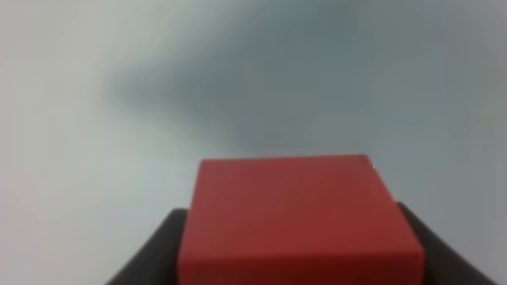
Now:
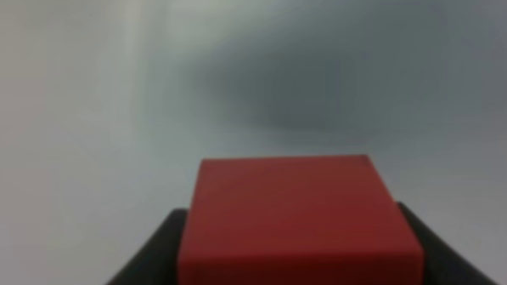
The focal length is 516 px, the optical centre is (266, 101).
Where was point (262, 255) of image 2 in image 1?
moved
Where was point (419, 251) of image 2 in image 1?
on the gripper
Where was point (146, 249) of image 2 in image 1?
on the gripper
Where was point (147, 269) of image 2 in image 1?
on the gripper
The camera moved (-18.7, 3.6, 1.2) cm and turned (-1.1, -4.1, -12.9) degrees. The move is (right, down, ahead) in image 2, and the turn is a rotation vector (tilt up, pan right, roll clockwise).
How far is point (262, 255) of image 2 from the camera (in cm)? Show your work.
In image 1: it moved, so can't triangulate
Depth by eye ≈ 9.7 cm
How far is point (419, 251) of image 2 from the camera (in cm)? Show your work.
In image 1: it moves with the camera, so can't triangulate
Depth by eye ≈ 9.9 cm
